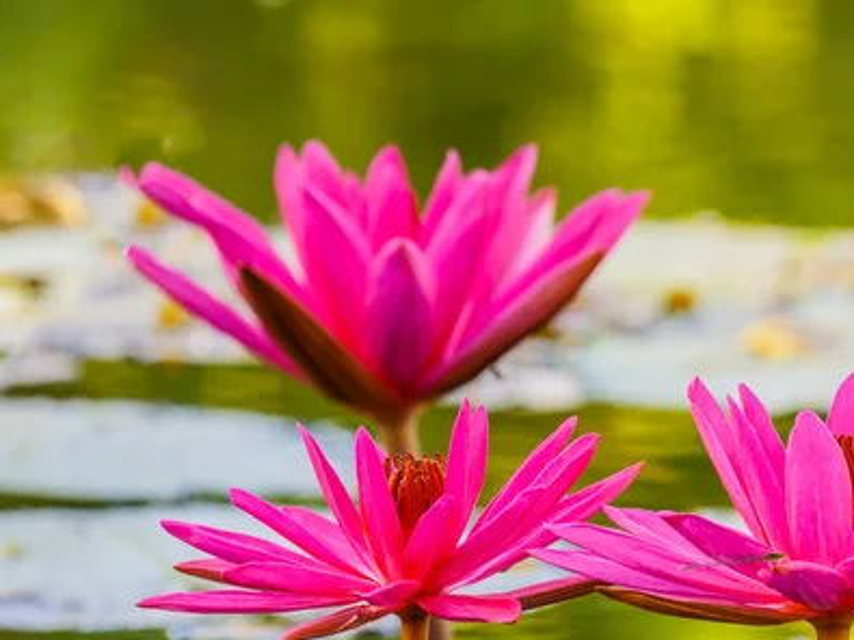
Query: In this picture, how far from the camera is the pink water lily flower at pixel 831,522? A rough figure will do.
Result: about 1.05 metres
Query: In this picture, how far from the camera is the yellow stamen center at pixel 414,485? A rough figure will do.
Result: about 1.11 metres
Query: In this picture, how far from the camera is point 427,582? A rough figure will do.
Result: about 1.09 metres
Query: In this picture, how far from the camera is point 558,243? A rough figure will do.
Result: about 1.43 metres
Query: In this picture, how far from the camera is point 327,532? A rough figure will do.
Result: about 1.11 metres
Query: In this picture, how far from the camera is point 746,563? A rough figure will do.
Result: about 1.06 metres
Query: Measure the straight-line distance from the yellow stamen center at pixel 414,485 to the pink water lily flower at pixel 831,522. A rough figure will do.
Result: about 0.13 metres
